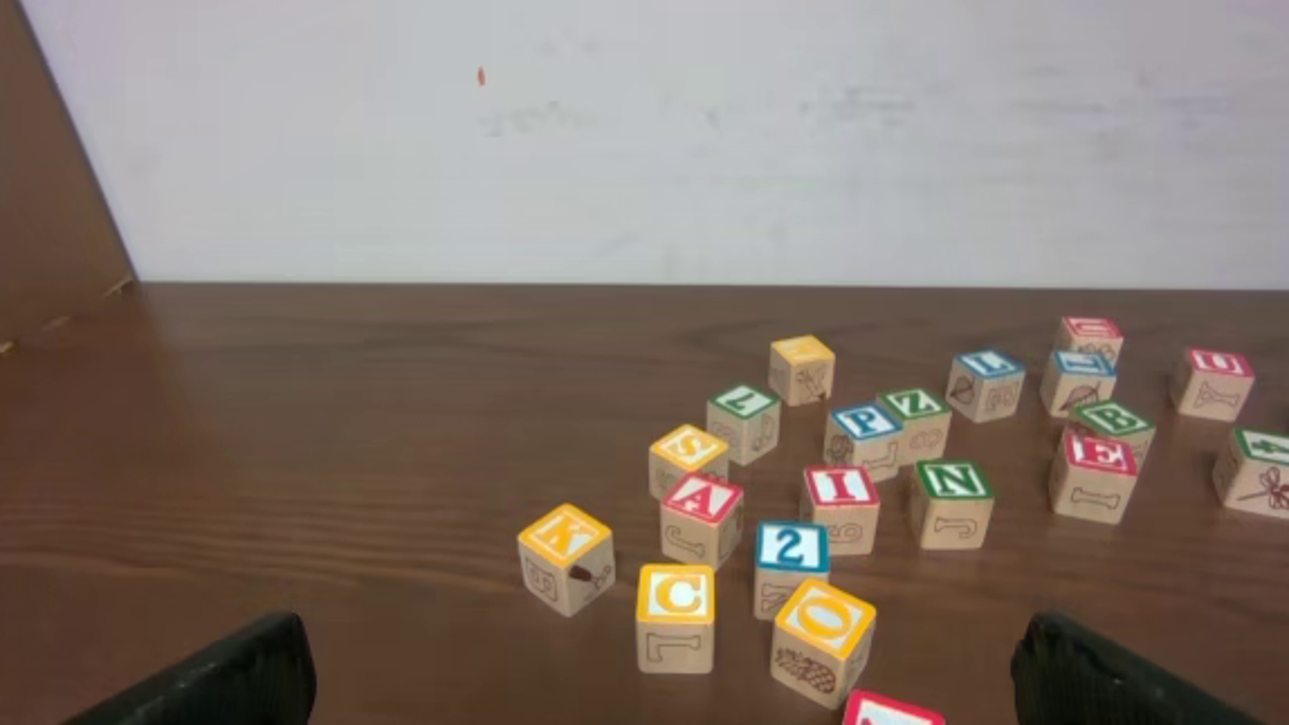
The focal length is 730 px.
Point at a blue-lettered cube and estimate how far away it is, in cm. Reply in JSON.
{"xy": [793, 544], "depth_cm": 30.3}
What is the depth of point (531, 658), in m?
0.293
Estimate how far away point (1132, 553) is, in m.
0.333
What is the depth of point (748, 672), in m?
0.285
